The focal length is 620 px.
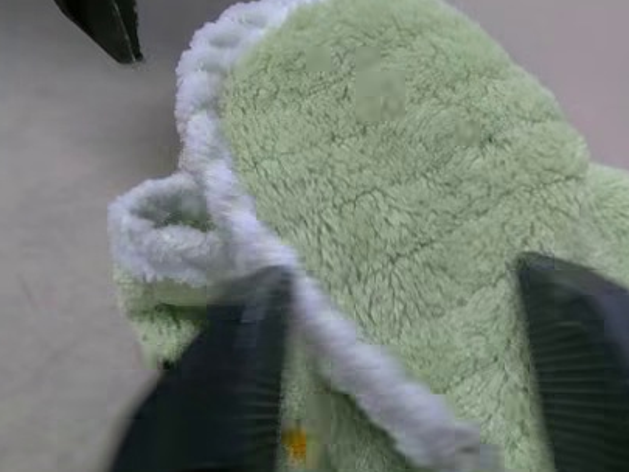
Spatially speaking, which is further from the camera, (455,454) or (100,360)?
(100,360)

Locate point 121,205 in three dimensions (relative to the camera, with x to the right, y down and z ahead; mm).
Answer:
(-40, -6, 129)

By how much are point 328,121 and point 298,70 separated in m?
0.014

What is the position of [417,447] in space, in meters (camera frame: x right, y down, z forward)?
(0.017, 0.035, 0.100)

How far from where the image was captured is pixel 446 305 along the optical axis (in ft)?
0.364

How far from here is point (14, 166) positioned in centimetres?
15.0

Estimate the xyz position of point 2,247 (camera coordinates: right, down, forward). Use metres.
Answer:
(-0.070, 0.003, 0.140)

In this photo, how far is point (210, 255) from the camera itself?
0.114m

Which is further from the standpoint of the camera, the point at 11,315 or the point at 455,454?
the point at 11,315

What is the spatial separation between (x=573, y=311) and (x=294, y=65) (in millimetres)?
76

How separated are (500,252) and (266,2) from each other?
0.241 feet

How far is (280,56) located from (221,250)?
44mm

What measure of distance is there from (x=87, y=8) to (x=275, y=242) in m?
0.077

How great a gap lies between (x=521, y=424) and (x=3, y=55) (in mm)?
154

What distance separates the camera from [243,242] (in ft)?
0.355

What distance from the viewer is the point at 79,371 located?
0.431 feet

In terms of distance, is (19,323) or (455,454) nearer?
(455,454)

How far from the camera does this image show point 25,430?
124mm

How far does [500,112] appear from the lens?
0.125 metres

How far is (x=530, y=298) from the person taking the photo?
90 mm

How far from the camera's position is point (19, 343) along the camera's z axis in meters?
0.131
